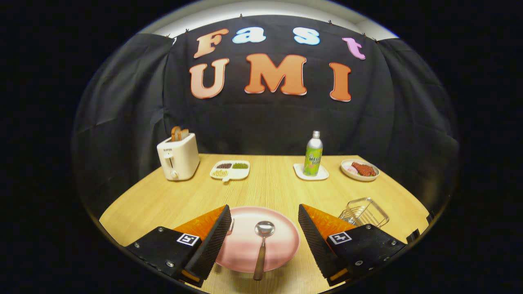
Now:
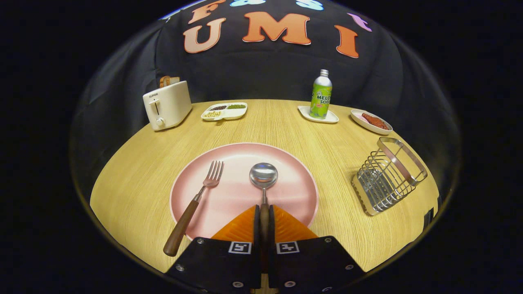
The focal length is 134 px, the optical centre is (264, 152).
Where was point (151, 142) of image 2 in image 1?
[166, 190]
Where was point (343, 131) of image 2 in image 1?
[331, 186]
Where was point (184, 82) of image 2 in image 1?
[193, 136]
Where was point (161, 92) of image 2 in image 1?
[174, 148]
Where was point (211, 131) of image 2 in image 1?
[220, 189]
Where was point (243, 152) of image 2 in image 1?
[249, 213]
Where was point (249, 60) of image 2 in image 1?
[251, 115]
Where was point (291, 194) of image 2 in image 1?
[283, 241]
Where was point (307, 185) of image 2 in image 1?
[294, 236]
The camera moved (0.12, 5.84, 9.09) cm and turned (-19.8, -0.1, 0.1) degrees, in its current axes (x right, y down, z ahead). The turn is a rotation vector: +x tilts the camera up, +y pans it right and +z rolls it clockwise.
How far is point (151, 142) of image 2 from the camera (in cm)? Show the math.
Same point in image 1: (166, 190)
Lens distortion: too large to triangulate
Depth ≈ 29.4 cm
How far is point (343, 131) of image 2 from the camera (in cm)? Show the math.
Same point in image 1: (331, 186)
Lens distortion: too large to triangulate
Depth ≈ 34.9 cm
